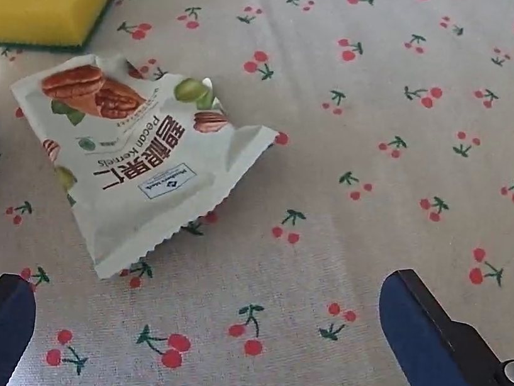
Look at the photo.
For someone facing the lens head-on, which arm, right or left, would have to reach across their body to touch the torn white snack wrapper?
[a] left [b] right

[a] left

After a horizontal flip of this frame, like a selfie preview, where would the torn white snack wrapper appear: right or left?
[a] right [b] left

[a] right

